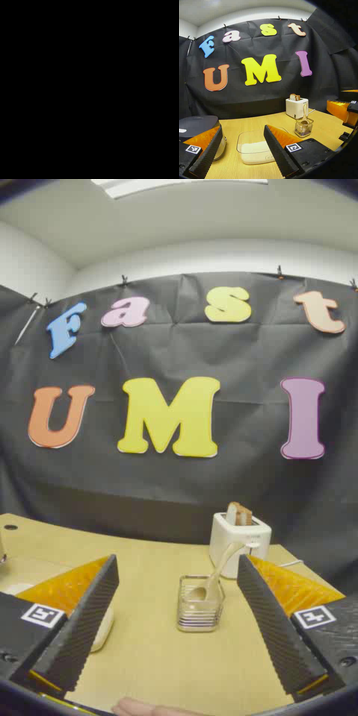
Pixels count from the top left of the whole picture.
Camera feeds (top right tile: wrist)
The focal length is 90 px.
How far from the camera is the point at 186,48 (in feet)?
2.066

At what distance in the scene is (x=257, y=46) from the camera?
767 millimetres

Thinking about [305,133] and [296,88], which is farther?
[296,88]

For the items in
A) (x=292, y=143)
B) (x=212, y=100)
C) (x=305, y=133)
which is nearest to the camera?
(x=292, y=143)

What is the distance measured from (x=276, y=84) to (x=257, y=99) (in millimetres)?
232

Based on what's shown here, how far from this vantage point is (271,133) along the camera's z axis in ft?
0.388

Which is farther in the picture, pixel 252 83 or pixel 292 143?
pixel 252 83

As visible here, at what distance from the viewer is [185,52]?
0.636m

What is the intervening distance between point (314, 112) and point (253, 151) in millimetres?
605

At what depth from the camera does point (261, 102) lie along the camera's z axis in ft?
2.578

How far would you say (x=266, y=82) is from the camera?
783 millimetres

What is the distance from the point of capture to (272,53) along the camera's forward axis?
0.765 m

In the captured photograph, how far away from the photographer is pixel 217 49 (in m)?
0.767

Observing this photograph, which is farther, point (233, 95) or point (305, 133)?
point (233, 95)

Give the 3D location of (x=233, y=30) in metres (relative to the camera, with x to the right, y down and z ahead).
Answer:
(-0.355, -0.831, 0.755)

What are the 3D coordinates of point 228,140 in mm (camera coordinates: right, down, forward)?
(-206, 334, 371)

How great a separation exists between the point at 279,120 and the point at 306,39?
949 millimetres

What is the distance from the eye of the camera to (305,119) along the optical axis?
38.4cm

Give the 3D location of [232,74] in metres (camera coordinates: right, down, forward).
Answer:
(-0.343, -0.168, 0.768)

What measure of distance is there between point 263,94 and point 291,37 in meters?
0.755

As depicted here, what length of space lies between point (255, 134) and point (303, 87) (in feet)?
2.062

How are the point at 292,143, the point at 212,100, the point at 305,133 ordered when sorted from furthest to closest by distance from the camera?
the point at 212,100
the point at 305,133
the point at 292,143

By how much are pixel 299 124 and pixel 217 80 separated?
2.722 ft
